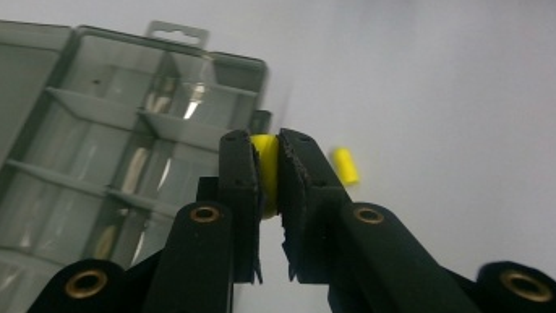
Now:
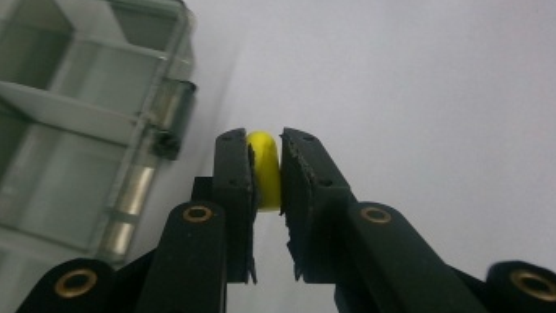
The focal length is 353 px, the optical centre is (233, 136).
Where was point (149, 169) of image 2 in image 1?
hidden
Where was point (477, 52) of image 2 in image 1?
[461, 83]
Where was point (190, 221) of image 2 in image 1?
on the gripper
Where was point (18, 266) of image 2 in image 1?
[155, 232]
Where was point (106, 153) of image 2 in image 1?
[206, 158]
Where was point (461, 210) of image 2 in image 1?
[450, 193]
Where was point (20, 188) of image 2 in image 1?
[152, 182]
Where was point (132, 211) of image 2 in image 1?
hidden
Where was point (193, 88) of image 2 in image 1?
[269, 114]
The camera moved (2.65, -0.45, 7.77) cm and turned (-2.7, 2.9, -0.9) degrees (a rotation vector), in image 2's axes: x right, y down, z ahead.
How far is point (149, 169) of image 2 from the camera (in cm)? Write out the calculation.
In image 1: hidden, so can't triangulate
Depth by eye ≈ 13.9 cm
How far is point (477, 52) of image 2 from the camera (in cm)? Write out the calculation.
In image 1: (461, 83)
Lens distortion: small
With the camera's turn undone = (461, 83) rotated by (2.7, -2.9, 0.9) degrees = (439, 71)
Parallax in x = 439 − 477 = -38 px
Pixels from centre = 439 − 233 = 206 px
Depth = (focal length × move right − pixels from centre × move ahead) ÷ parallax = (353 × 2.65 − 206 × 7.77) ÷ (-38) = (935.45 − 1600.62) ÷ (-38) = -665.17 ÷ (-38) = 17.5 cm
